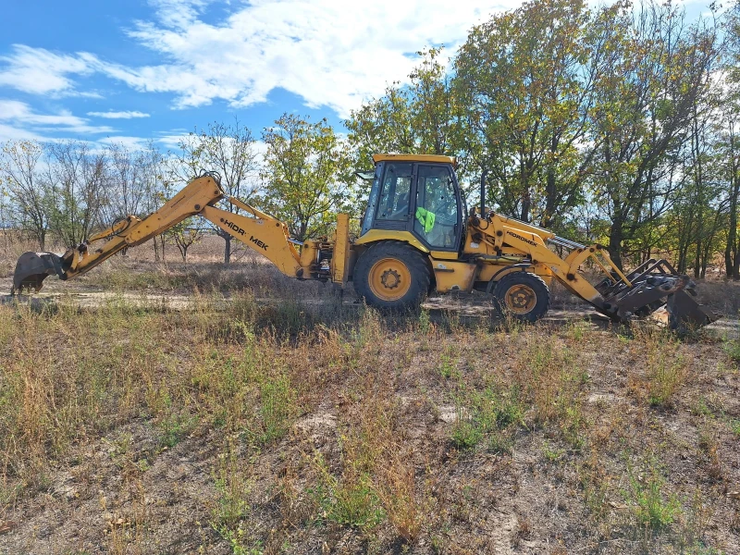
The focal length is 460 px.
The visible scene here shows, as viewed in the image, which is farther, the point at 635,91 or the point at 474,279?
the point at 635,91

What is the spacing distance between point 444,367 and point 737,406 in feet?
9.51

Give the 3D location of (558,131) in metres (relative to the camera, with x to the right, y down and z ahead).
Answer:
(5.17, -4.00, 12.75)

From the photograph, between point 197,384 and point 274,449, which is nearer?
point 274,449

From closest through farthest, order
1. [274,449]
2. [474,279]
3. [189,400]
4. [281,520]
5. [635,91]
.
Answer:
[281,520] → [274,449] → [189,400] → [474,279] → [635,91]

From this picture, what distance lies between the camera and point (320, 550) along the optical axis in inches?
108

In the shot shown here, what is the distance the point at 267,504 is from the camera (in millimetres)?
3137

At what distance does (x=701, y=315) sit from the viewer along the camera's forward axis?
751 cm

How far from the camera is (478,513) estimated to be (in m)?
3.03

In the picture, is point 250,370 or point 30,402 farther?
point 250,370

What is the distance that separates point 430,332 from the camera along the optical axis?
6980 millimetres

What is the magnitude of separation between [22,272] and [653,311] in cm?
1228

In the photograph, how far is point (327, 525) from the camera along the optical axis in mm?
2922

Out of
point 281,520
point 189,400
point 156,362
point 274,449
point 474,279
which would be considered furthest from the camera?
point 474,279

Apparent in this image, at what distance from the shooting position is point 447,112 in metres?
13.8

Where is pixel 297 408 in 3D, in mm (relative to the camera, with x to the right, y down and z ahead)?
(-673, 1214, 4301)

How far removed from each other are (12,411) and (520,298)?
7386 millimetres

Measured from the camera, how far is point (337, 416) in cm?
434

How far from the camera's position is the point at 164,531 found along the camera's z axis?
2932mm

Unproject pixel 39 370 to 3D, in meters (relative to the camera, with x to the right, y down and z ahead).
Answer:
(-3.50, 0.98, 4.91)

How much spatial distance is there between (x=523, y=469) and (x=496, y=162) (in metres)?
11.2

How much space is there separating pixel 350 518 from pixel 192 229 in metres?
17.2

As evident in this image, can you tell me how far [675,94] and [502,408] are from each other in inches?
534
